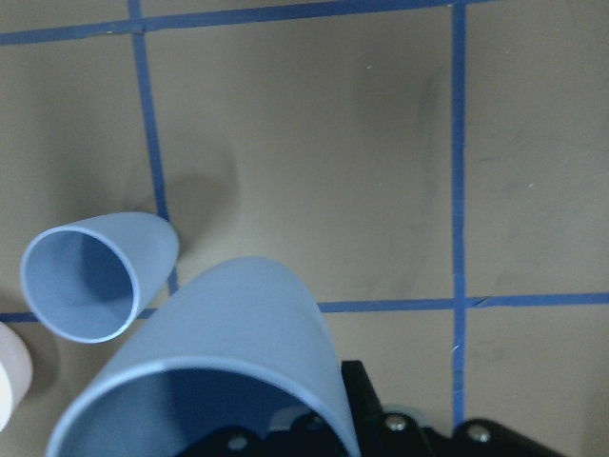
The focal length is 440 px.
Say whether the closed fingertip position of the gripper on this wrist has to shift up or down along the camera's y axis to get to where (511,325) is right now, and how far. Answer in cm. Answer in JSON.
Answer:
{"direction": "down", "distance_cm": 2.4}

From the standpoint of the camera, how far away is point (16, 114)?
0.365 meters

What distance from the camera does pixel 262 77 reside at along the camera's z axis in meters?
0.341

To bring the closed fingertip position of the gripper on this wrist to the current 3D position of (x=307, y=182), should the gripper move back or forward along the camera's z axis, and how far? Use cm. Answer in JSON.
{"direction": "forward", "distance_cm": 19.8}

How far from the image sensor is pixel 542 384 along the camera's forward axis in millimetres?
380

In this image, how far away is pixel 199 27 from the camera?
337 millimetres

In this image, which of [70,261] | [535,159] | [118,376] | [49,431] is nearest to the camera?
[118,376]

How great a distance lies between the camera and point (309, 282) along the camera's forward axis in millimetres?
377

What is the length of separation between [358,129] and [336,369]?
0.238m

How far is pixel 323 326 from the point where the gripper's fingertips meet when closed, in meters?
0.024

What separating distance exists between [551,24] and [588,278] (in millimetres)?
199

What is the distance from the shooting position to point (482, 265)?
1.183 ft

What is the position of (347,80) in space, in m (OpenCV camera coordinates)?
(0.029, -0.111, 0.336)

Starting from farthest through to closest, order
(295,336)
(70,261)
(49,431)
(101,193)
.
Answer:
(49,431)
(101,193)
(70,261)
(295,336)

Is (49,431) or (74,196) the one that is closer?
(74,196)

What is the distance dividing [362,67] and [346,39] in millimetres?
23

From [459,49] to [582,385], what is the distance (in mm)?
300

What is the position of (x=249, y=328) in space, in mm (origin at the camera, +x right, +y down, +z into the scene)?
(-18, 31, 132)

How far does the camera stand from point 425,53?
0.327 meters

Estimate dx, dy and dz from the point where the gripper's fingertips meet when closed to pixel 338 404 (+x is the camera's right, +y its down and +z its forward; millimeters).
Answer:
(-3, -12, -41)

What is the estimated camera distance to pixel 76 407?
123mm

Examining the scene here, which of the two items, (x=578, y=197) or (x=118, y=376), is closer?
(x=118, y=376)

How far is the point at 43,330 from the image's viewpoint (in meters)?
0.410

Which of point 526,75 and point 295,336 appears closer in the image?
point 295,336

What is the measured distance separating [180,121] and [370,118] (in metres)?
0.152

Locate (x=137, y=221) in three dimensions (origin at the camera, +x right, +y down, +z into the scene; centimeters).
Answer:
(-12.9, -0.3, 32.9)

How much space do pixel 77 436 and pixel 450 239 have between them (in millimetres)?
296
